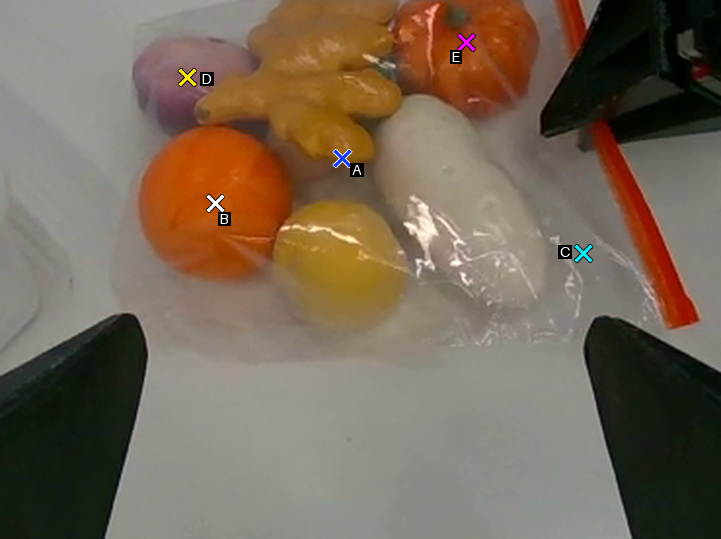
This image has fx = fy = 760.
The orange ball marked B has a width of 70 millimeters.
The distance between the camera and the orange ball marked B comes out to 351 millimeters.
